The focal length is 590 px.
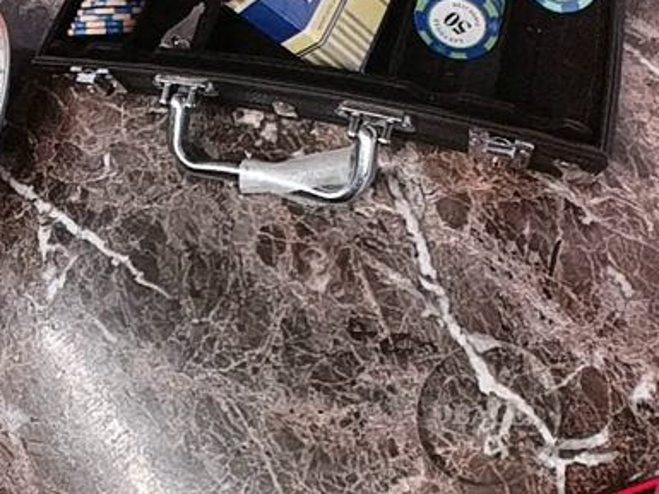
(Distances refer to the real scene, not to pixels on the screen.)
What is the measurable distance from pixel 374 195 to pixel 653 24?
179 millimetres

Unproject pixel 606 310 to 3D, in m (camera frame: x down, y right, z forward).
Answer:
(0.025, 0.120, 0.234)

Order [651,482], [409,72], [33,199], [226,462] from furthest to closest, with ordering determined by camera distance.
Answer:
[33,199], [409,72], [226,462], [651,482]

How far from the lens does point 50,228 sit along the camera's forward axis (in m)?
0.296

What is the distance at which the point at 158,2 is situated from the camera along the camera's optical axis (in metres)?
0.312

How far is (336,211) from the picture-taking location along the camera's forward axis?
0.268 m

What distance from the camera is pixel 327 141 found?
0.278 m

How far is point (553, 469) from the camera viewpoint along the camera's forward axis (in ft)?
0.721

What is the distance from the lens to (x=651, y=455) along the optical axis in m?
0.213

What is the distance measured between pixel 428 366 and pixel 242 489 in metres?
0.097

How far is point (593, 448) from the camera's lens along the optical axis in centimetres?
21.9

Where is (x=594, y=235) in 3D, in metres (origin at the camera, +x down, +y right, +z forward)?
(-0.007, 0.118, 0.243)

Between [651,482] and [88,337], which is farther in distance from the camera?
[88,337]

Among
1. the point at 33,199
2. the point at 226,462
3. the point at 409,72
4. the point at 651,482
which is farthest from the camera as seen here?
the point at 33,199

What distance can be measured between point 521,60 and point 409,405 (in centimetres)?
16.7

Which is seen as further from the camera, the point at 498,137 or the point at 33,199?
the point at 33,199

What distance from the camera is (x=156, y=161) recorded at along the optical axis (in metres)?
0.293

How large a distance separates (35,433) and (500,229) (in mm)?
248

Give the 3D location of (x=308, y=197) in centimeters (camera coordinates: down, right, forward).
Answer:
(-2.2, -0.9, 26.3)

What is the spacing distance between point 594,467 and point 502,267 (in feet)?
0.309

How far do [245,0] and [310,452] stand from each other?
0.195 m

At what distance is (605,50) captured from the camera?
234 mm

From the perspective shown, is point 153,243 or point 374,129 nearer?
point 374,129
